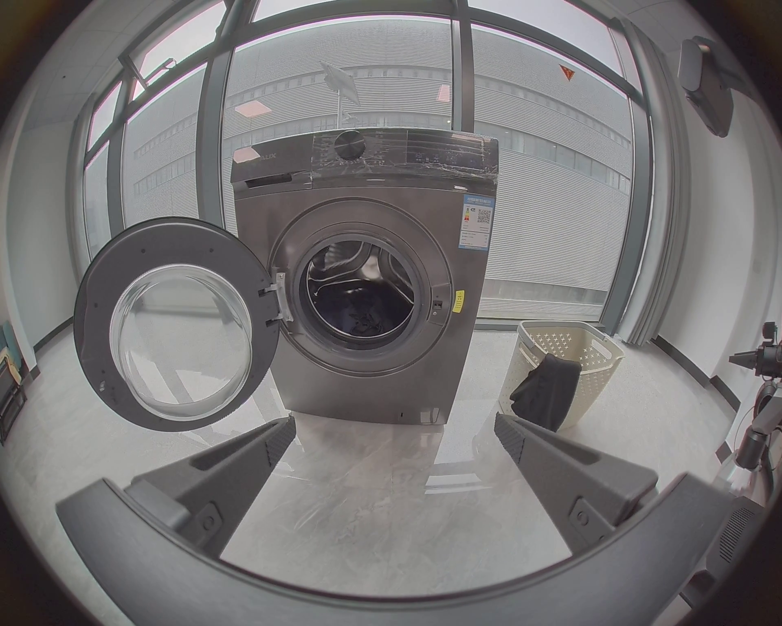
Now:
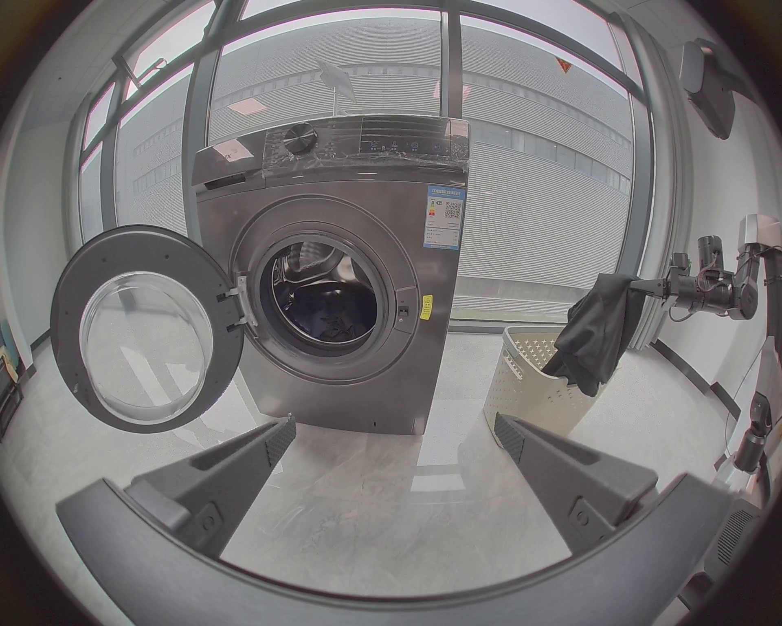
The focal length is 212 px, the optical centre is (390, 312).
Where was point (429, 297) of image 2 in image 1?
[461, 292]
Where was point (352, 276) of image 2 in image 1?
[377, 275]
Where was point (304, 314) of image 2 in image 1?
[330, 312]
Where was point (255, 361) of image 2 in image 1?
[288, 356]
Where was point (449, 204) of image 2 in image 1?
[481, 211]
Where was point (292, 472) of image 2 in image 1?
[322, 465]
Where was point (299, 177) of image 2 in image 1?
[346, 180]
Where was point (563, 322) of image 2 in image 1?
[565, 320]
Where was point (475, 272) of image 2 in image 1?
hidden
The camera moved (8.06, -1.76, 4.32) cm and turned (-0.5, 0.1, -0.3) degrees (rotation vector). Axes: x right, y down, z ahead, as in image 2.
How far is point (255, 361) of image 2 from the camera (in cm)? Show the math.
Same point in image 1: (288, 356)
Lens distortion: too large to triangulate
Depth ≈ 53.3 cm
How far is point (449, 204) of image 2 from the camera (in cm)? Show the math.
Same point in image 1: (481, 211)
Lens distortion: too large to triangulate
Depth ≈ 34.0 cm
